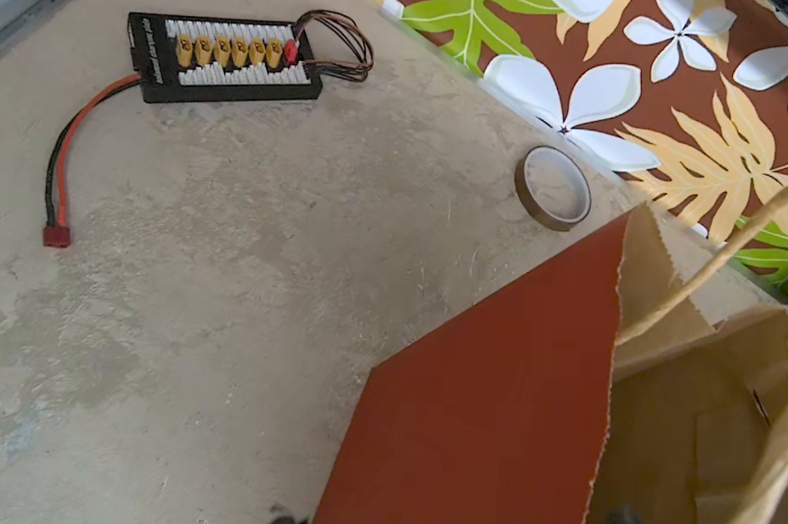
Since the black connector board at (x=177, y=58) won't move, the bag at (x=523, y=426) must go to the left in the image to meet it.
the depth move for the black connector board at (x=177, y=58) to reach the bag at (x=523, y=426), relative to the camera, is closer
the depth move for the bag at (x=523, y=426) to reach the tape roll, relative to the camera, is farther
The way the bag at (x=523, y=426) must go, vertically in the frame, to land at the black connector board at (x=177, y=58) is up.
Relative to the black connector board at (x=177, y=58), the tape roll is on the right in the image.
Toward the black connector board at (x=177, y=58), the tape roll must move in the image in this vertical direction: up.
